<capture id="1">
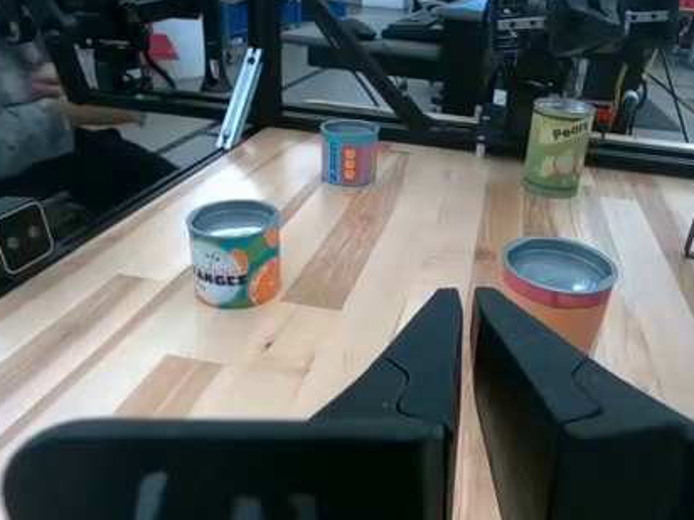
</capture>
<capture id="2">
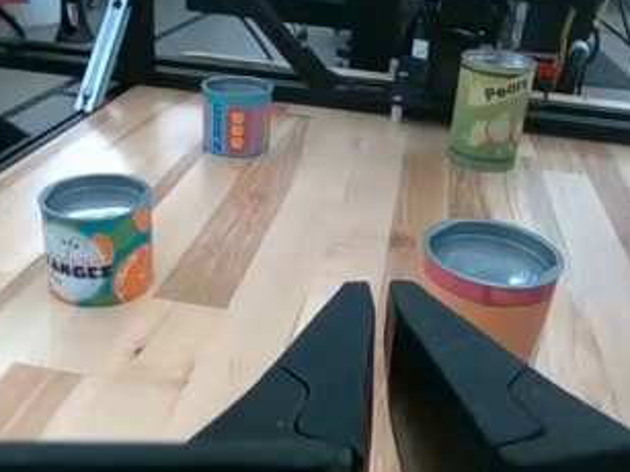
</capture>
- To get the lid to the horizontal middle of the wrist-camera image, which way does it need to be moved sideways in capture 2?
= left
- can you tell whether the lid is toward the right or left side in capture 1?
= right
